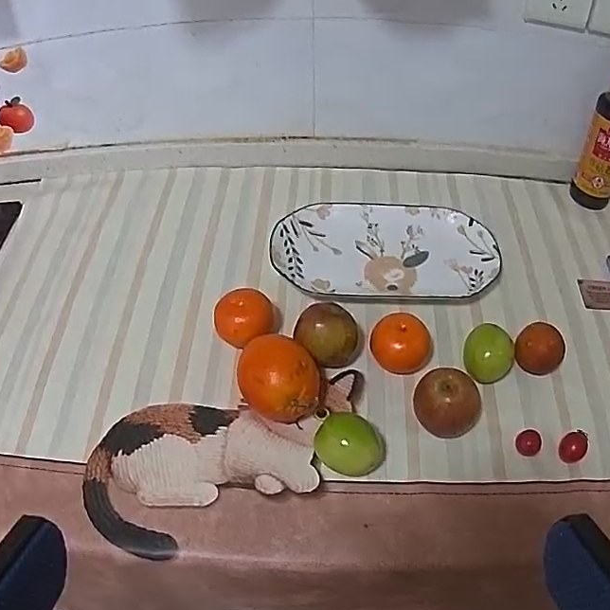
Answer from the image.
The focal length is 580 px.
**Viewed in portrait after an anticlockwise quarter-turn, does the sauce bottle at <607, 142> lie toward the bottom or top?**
top

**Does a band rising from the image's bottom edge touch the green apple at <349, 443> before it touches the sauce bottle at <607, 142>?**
yes

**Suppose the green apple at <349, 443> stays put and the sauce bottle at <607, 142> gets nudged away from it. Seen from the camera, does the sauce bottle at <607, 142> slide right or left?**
right

